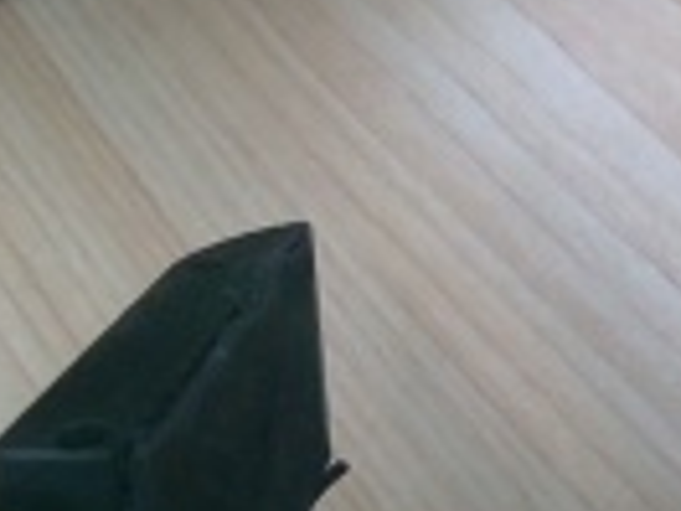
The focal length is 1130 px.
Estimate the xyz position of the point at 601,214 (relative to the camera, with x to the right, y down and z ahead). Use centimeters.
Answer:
(3.5, -0.5, 14.9)

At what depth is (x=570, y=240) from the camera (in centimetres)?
14.8

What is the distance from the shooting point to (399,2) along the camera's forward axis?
163 mm

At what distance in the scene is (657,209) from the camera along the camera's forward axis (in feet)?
0.489

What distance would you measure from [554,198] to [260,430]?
7.8 centimetres

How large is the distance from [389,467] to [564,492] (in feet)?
0.070

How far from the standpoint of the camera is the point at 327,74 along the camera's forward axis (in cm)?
16.0

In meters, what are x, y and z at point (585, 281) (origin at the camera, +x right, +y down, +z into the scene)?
(0.032, 0.004, 0.146)

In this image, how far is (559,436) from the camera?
139 millimetres

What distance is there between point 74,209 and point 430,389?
5.1 centimetres

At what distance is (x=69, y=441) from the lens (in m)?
0.068

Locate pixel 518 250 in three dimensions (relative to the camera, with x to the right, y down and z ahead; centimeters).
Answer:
(2.4, -0.1, 14.8)

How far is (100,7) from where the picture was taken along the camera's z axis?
0.542ft

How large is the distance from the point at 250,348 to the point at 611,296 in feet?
0.247

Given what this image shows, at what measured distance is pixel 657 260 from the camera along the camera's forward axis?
14.6 centimetres

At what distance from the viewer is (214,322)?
0.264 feet

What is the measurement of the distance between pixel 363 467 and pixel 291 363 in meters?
0.053

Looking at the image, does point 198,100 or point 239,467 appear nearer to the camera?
point 239,467

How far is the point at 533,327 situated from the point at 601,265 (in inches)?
0.50

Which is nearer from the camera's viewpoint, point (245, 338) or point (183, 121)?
point (245, 338)
